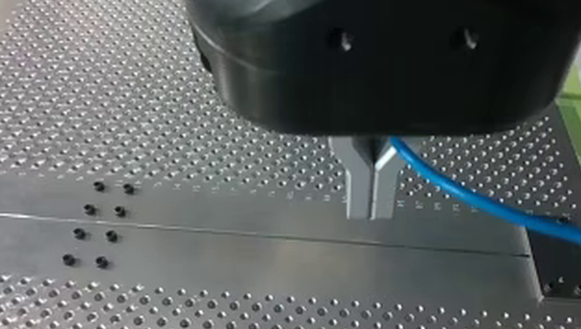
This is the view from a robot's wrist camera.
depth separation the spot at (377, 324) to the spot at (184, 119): 17.1cm
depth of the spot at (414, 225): 57.8cm
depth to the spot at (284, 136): 66.0cm
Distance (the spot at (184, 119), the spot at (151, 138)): 4.6cm
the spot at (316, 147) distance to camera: 64.9cm
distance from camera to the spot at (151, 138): 65.3cm
